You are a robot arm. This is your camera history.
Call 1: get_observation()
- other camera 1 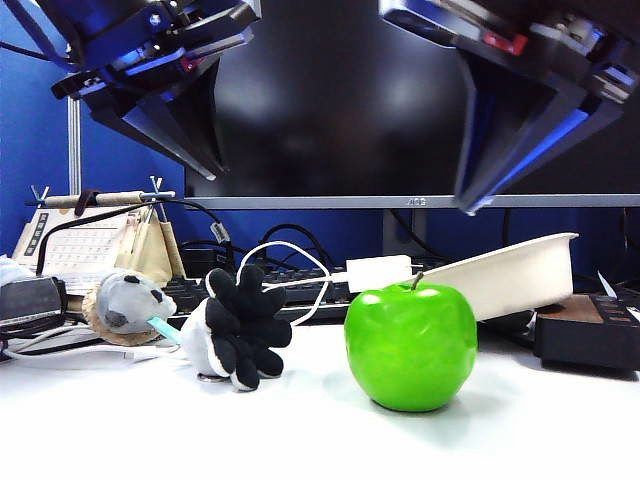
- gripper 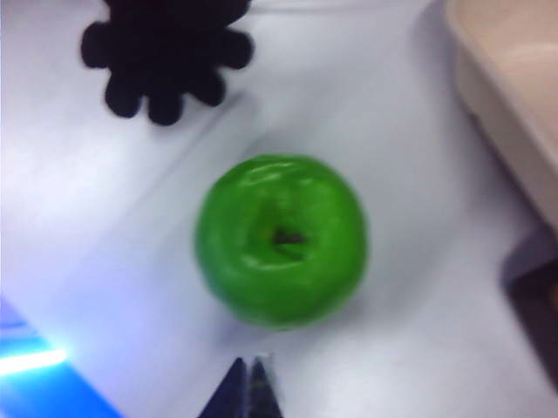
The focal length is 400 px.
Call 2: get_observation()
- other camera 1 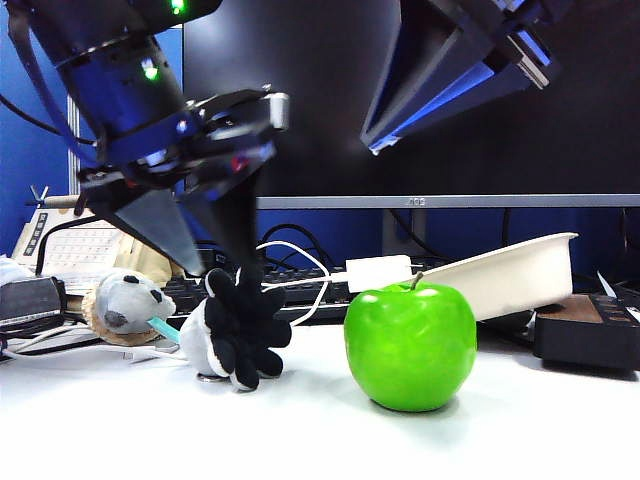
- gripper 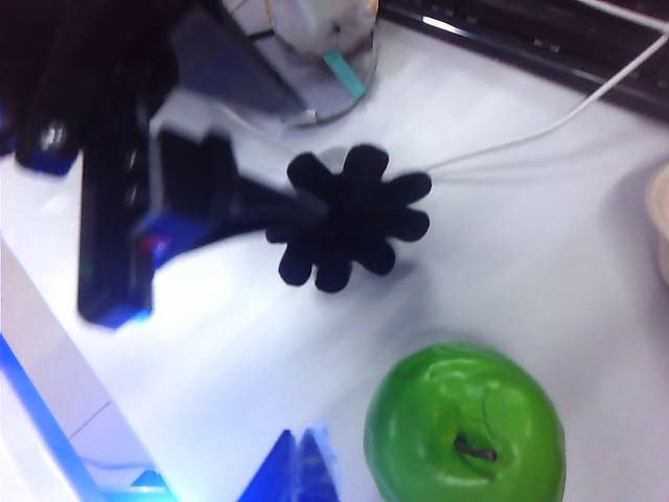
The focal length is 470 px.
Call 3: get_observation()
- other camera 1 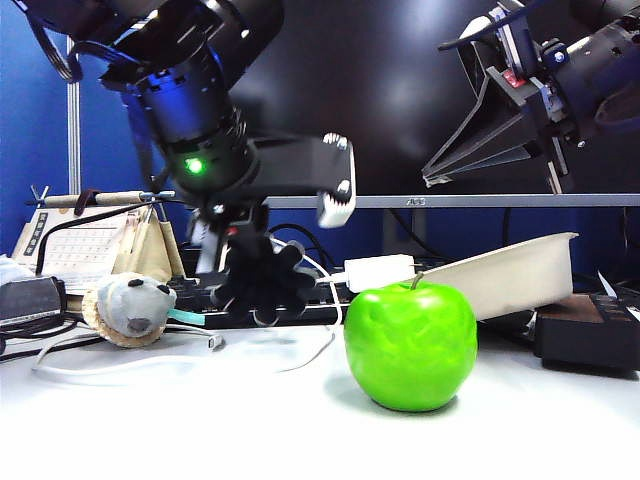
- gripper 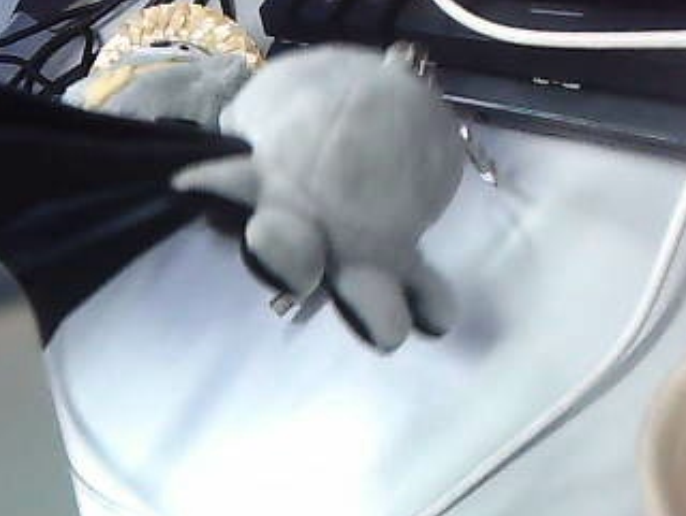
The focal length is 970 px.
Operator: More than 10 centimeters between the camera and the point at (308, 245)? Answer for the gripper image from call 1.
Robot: yes
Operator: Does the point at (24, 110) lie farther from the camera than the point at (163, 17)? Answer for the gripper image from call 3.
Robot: no
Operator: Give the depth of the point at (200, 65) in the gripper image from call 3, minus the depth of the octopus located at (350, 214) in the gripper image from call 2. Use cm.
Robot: 9.1 centimeters
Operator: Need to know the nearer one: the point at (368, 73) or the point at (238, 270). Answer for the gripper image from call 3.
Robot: the point at (368, 73)
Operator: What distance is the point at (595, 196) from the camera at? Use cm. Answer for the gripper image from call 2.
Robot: approximately 26.9 centimeters
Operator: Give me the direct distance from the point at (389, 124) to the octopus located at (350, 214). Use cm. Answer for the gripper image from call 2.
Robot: approximately 9.5 centimeters
